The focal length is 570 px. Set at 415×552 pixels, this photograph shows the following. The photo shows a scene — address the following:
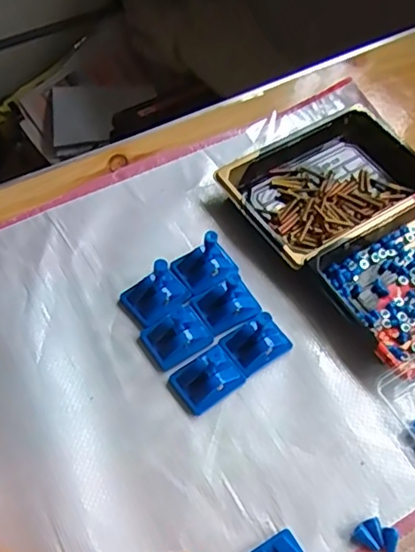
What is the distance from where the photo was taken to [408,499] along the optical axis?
0.367 metres

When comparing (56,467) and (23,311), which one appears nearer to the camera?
(56,467)

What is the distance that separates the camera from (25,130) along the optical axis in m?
1.202

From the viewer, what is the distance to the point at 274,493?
35.8 cm

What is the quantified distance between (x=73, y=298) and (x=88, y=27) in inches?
36.51

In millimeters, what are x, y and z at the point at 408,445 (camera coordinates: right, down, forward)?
(133, 114, 389)

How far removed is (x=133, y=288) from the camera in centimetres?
42.1

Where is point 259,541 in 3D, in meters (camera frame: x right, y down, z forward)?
(0.031, 0.161, 0.341)

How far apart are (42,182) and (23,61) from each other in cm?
82.3

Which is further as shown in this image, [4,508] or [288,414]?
[288,414]

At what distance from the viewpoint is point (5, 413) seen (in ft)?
1.205

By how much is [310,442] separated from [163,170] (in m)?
0.258

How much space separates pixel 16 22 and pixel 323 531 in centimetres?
116.5

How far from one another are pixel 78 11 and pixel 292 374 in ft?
3.556

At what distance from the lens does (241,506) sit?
352 mm

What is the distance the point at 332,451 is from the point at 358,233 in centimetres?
16.9

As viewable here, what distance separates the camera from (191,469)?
0.360 m

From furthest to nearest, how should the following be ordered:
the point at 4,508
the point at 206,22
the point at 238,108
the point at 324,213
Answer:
the point at 206,22
the point at 238,108
the point at 324,213
the point at 4,508

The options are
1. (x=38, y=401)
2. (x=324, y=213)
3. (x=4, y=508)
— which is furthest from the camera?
(x=324, y=213)

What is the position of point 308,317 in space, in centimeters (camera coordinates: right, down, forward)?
(7.4, 3.1, 42.9)

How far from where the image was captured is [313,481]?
1.199ft

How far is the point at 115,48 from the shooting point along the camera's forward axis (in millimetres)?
1223
